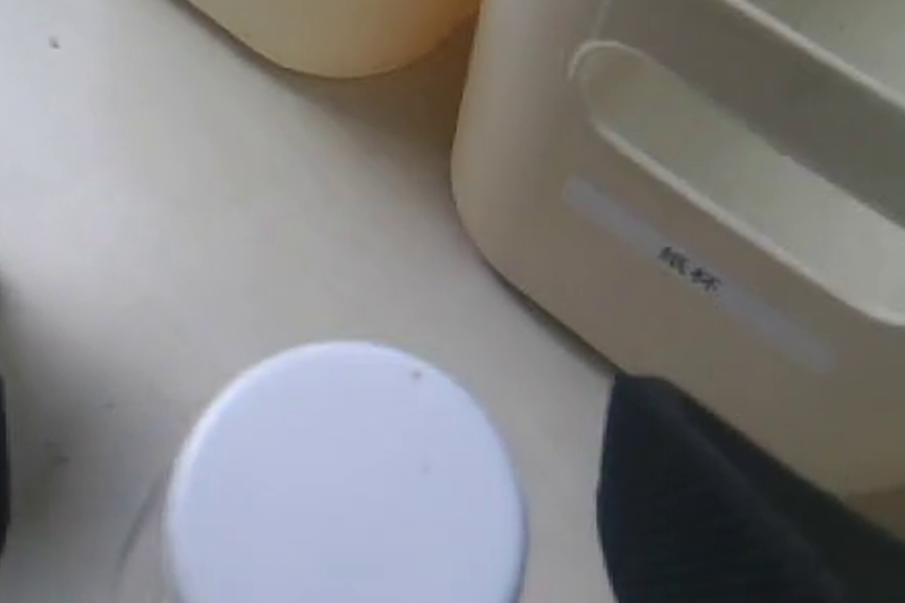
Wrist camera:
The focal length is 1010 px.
lateral gap to the white cap: Right: 0.3 centimeters.
the white cap observed depth: 10.4 centimeters.
